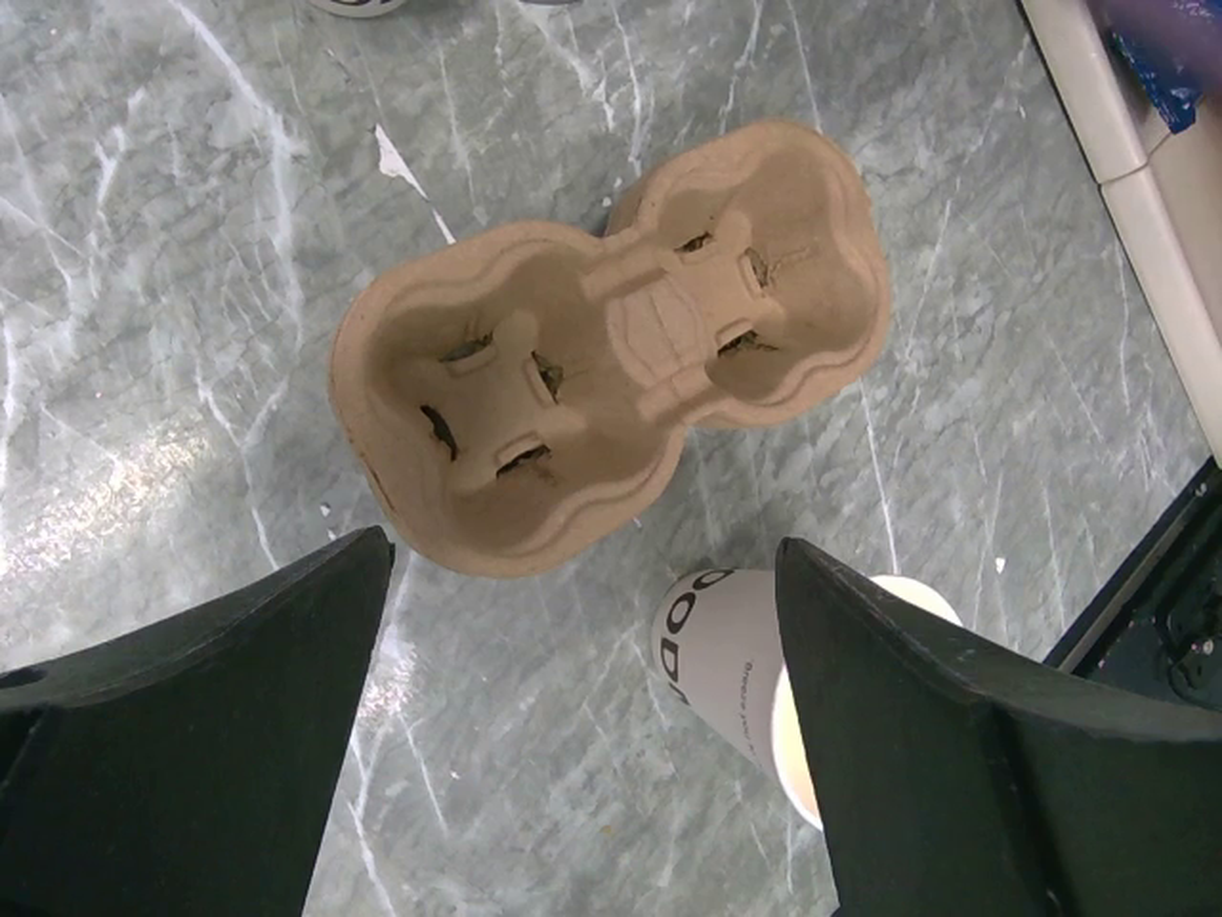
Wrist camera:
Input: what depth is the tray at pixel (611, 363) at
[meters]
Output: The depth of the tray at pixel (611, 363) is 0.260 m.
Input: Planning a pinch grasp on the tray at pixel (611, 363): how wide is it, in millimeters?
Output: A grasp on the tray at pixel (611, 363) requires a jaw opening of about 91 mm.
